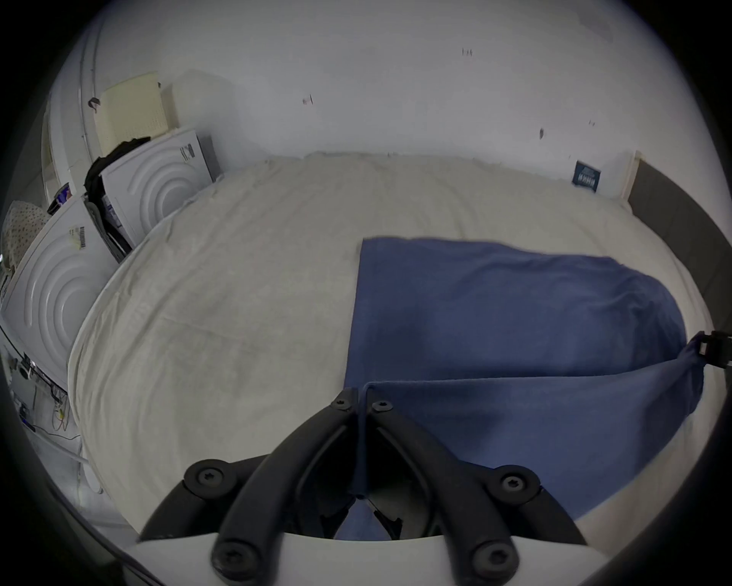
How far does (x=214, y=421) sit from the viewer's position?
0.457 ft

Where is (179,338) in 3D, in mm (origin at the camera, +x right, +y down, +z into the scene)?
(-227, 54, 196)

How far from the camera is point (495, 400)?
13.7 centimetres

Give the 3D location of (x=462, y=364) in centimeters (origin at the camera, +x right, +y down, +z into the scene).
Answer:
(7.9, 5.8, 16.1)

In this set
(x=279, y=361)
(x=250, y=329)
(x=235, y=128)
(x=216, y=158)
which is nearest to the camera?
(x=279, y=361)

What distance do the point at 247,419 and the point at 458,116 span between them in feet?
3.333

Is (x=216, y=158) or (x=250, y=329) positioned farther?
(x=216, y=158)

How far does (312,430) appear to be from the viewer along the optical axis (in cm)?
6.9

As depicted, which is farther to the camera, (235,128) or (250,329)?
(235,128)

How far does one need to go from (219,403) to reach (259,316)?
0.099m

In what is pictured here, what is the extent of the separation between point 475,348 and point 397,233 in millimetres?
183

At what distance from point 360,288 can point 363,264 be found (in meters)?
0.036

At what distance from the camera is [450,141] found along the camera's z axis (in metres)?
0.685

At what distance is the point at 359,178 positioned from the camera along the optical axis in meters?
0.465

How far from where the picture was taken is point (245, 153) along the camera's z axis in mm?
863

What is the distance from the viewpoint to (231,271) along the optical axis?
266 mm

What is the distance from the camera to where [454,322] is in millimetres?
186

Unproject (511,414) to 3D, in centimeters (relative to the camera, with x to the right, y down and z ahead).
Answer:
(11.4, 9.4, 12.8)

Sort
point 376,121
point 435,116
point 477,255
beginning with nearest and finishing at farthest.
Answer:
point 477,255 → point 435,116 → point 376,121

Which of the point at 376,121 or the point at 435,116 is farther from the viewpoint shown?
the point at 376,121

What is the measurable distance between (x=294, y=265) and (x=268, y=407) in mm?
170

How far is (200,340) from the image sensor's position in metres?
0.194

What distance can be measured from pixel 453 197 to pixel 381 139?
59.4cm
